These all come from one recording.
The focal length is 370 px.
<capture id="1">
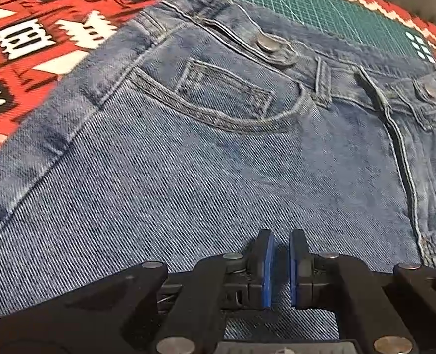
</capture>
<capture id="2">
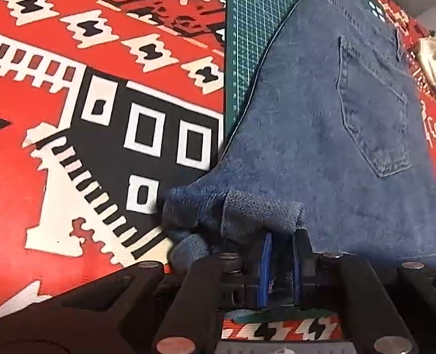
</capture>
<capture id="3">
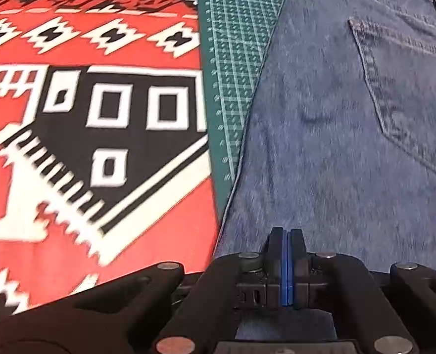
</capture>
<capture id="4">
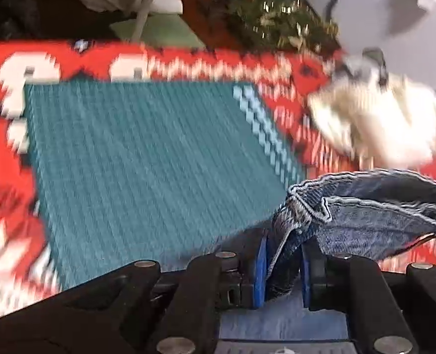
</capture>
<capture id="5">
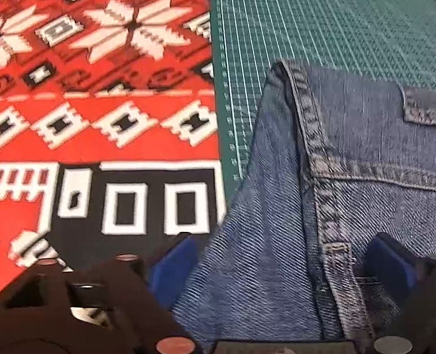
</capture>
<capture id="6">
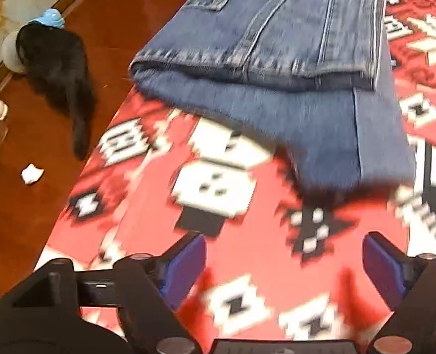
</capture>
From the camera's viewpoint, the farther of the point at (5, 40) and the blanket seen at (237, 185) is the point at (5, 40).
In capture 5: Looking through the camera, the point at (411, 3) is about 0.325 m away.
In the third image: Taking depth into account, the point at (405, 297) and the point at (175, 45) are 0.203 m apart.
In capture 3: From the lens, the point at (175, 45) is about 0.229 m away.
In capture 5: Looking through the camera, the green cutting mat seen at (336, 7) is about 0.305 m away.
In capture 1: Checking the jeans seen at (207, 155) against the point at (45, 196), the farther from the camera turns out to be the jeans seen at (207, 155).
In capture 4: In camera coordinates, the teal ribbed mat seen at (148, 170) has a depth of 0.349 m.
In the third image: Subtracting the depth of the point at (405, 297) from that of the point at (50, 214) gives 0.085 m.
